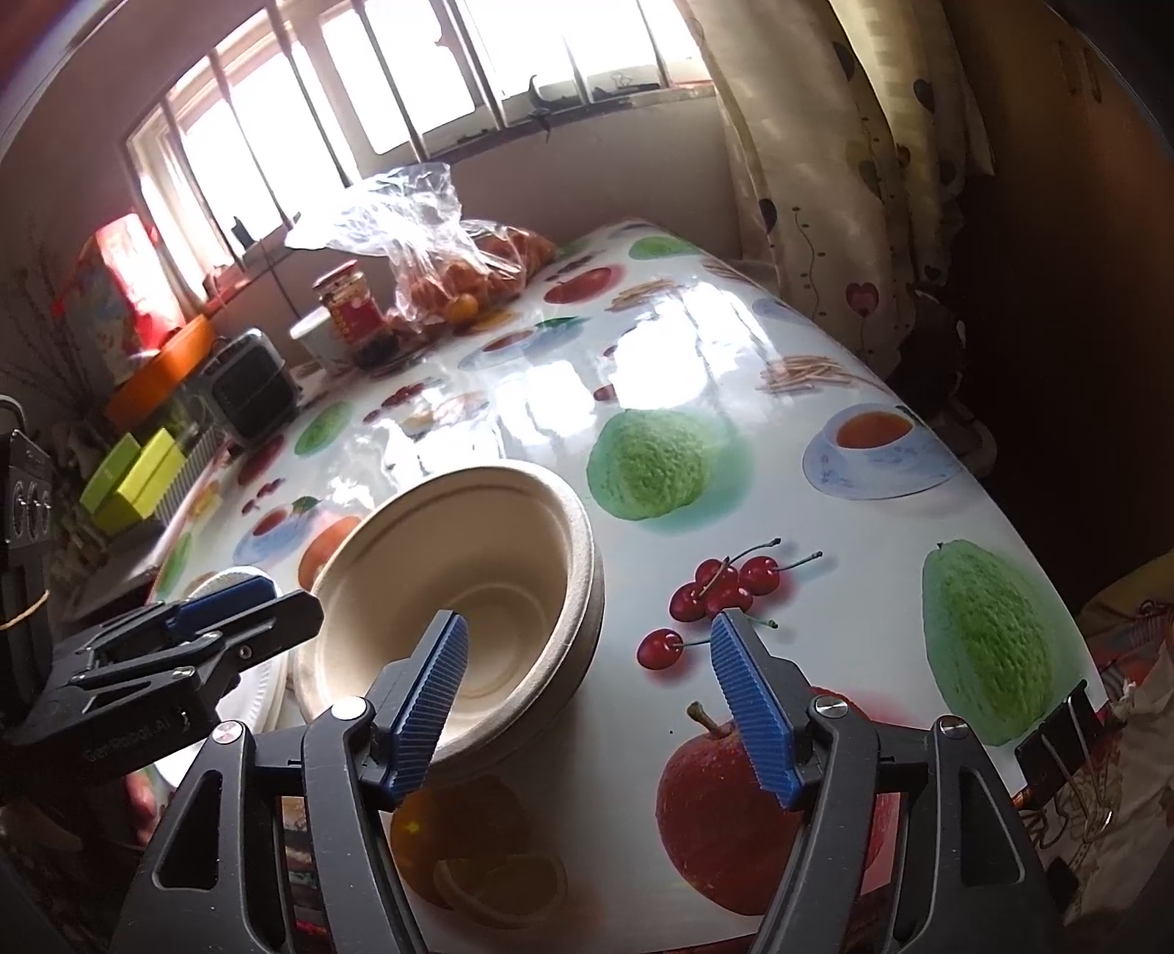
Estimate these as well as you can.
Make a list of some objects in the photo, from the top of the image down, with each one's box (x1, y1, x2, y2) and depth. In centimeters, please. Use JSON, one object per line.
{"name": "clear plastic bag", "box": [286, 163, 555, 326], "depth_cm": 46.5}
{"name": "glass jar", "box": [313, 261, 385, 351], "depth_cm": 43.7}
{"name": "white cup", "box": [289, 307, 352, 374], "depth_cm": 48.9}
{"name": "beige paper bowl", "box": [293, 462, 604, 780], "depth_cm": 19.3}

